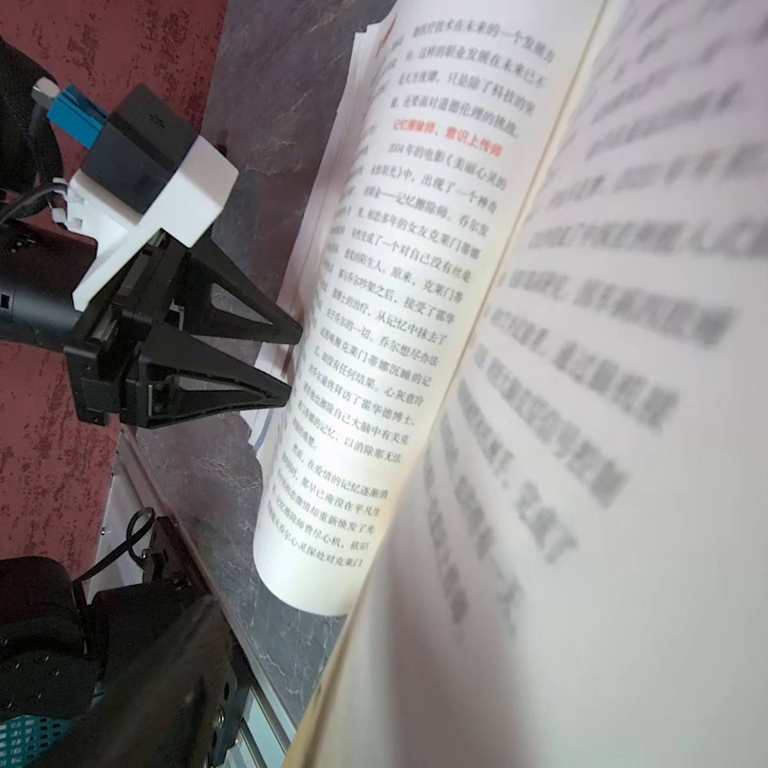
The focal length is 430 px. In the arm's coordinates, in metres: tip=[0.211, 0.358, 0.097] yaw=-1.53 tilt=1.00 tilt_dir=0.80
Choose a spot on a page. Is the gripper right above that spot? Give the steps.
Page: at (473, 68)
Going straight down, the gripper lands at: (566, 566)
Offset right in the picture ≈ 0.002 m
Offset up in the picture ≈ 0.160 m
Picture right, in the arm's axes = (cos(yaw), sin(yaw)) = (cos(-1.53), sin(-1.53)) = (0.041, -0.999)
Picture up, in the arm's axes = (-sin(yaw), cos(yaw)) = (0.999, 0.041)
Move = offset right × picture right + offset up × picture up = 0.002 × (0.041, -0.999) + 0.160 × (0.999, 0.041) = (0.160, 0.005) m
Target = tip + move = (0.211, 0.358) + (0.160, 0.005) = (0.371, 0.363) m
Distance to move = √(0.160² + 0.005²) = 0.160 m
Lined up (within 0.02 m)? 0.160 ≥ 0.02, so no
